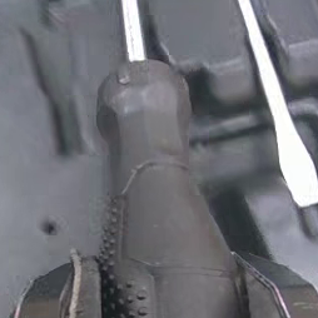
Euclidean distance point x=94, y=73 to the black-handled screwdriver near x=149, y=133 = 4.4 cm
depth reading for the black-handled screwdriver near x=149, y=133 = 9.4 cm
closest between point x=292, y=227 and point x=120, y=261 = Point x=120, y=261
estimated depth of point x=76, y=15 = 14.2 cm
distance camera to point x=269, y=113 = 12.6 cm
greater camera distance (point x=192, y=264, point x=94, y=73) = Point x=94, y=73
